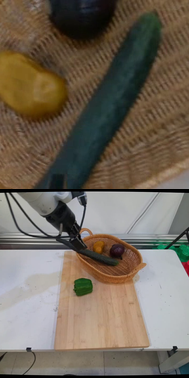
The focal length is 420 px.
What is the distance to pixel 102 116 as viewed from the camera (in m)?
0.378

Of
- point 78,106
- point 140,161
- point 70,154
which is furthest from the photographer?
point 78,106

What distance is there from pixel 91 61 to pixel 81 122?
107 millimetres

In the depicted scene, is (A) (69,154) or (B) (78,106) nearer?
(A) (69,154)

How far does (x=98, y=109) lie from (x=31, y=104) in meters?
0.080

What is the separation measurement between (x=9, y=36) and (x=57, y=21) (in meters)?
0.085

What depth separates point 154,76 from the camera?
0.442m

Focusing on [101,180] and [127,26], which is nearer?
[101,180]

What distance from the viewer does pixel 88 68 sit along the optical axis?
1.536 ft

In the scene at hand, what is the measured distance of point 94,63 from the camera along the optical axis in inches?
18.42

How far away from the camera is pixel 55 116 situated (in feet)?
1.528

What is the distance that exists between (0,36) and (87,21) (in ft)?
0.392

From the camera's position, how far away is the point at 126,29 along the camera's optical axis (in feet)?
1.523

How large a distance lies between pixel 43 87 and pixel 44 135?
0.064 metres

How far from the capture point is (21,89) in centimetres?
43.0

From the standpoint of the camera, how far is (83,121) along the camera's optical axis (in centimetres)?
38.1

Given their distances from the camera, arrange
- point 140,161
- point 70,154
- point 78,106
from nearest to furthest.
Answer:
point 70,154 → point 140,161 → point 78,106

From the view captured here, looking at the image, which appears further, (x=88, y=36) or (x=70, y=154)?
(x=88, y=36)

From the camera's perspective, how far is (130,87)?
39.7 cm

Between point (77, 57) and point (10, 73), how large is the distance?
0.080 meters

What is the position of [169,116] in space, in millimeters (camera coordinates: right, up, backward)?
(75, -22, -427)

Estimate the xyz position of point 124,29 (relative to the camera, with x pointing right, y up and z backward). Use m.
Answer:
(0.032, 0.071, -0.466)

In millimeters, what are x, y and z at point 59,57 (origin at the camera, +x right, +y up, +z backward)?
(-40, 42, -483)
